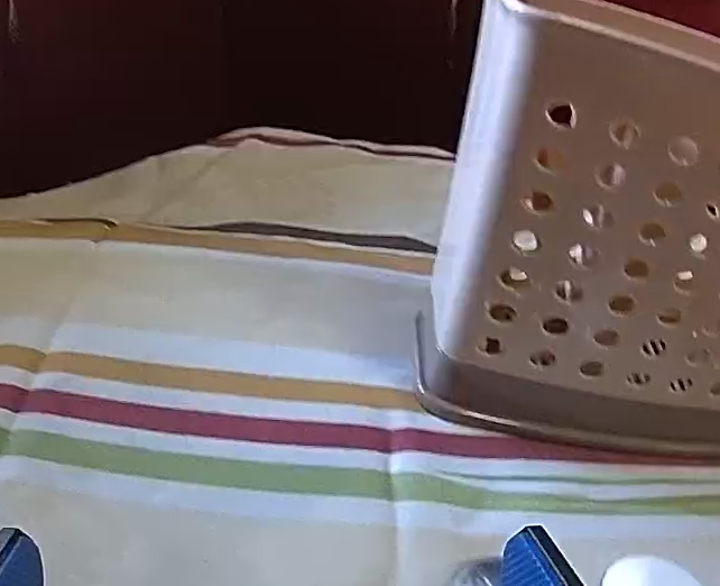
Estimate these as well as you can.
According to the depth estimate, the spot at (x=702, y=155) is 18.4 cm from the camera.
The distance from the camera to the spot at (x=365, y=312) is 29.4 cm.
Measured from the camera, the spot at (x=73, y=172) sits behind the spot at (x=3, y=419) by 51.7 cm.
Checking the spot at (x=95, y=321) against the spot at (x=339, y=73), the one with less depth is the spot at (x=95, y=321).
